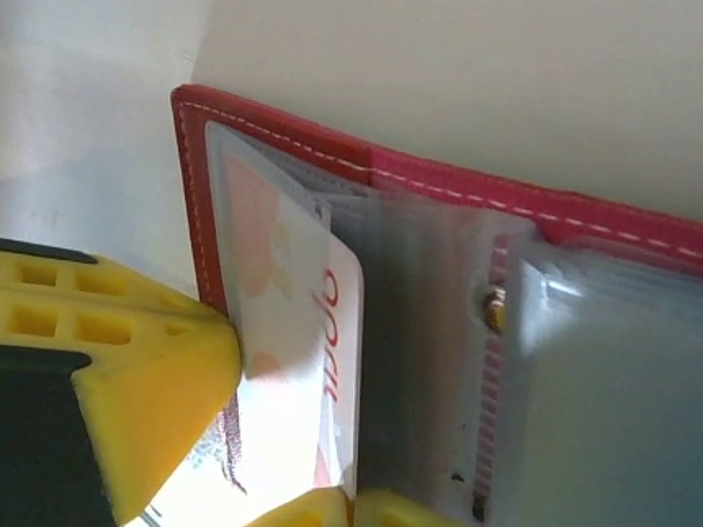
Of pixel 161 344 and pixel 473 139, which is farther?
pixel 161 344

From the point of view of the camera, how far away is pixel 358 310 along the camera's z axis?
84 millimetres

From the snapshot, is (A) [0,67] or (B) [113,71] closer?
(B) [113,71]

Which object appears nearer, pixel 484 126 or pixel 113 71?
pixel 484 126

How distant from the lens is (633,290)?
69 mm

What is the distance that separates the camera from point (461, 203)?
83 millimetres

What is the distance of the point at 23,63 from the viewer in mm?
169

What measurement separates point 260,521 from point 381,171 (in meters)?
0.049

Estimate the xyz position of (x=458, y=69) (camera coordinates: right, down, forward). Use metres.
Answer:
(0.013, -0.024, 0.081)

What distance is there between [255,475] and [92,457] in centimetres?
5.0

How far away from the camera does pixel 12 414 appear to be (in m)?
0.102

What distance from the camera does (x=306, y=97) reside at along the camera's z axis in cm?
10.1

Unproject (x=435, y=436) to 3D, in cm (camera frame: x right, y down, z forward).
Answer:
(1.3, 2.6, 9.7)

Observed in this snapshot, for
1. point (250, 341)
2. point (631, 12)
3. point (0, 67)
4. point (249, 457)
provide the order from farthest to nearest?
point (0, 67) → point (249, 457) → point (250, 341) → point (631, 12)

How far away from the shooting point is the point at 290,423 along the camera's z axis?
0.407 ft

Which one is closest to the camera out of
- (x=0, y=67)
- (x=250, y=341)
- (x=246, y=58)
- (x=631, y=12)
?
(x=631, y=12)

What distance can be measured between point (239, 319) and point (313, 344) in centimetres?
3.1

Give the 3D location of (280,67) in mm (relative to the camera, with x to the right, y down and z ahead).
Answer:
(-11, -31, 103)

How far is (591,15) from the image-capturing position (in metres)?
0.068

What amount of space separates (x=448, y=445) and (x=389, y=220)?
0.035 meters

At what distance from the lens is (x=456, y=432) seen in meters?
0.093

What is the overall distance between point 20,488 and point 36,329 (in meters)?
0.029
